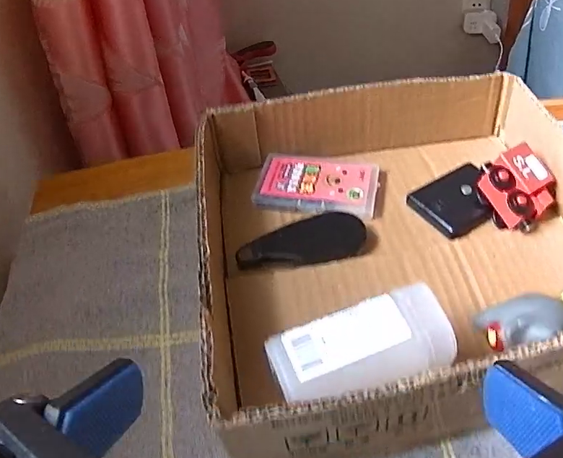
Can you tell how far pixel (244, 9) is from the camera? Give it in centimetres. Roughly 117.4 centimetres.
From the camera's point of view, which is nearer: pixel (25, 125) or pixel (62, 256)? Pixel (62, 256) is closer to the camera.
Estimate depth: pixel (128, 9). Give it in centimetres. Around 49.1 centimetres.
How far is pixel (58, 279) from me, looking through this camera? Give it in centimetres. About 37.2 centimetres from the camera.
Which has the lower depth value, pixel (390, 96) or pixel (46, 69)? Pixel (390, 96) is nearer the lens.
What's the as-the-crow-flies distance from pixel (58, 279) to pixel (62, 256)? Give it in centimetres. I'd say 2.4 centimetres.
